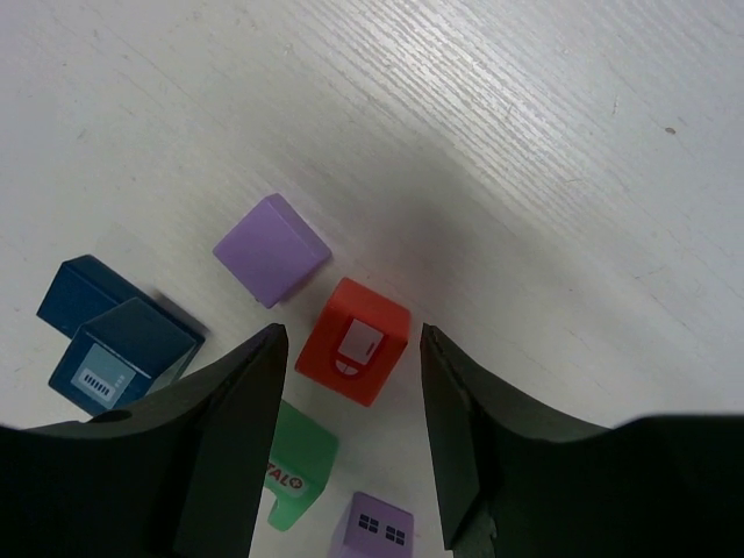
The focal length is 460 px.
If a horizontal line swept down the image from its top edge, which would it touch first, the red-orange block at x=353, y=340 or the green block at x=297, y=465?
The red-orange block.
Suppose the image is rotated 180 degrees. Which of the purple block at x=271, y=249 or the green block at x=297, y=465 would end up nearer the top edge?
The green block.
